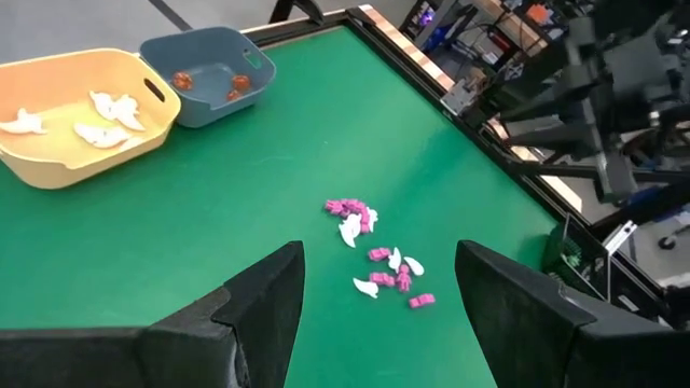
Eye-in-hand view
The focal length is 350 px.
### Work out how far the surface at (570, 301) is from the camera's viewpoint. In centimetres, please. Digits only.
6.7

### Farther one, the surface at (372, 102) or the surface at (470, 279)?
surface at (372, 102)

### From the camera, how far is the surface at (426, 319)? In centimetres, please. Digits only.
45.1

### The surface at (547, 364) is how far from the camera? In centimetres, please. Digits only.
6.5

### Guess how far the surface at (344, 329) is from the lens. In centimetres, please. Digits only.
38.8

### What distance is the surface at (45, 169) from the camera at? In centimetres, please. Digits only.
28.7

